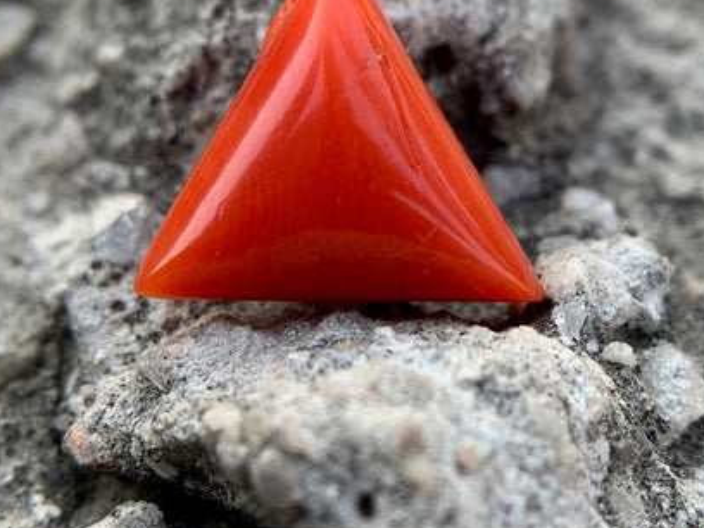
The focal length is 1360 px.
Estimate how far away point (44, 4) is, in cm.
6.0
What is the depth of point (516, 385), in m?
0.041
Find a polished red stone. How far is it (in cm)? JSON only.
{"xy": [333, 176], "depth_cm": 4.3}
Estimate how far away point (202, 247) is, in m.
0.044
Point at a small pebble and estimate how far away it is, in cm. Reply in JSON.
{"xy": [675, 389], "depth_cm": 4.5}
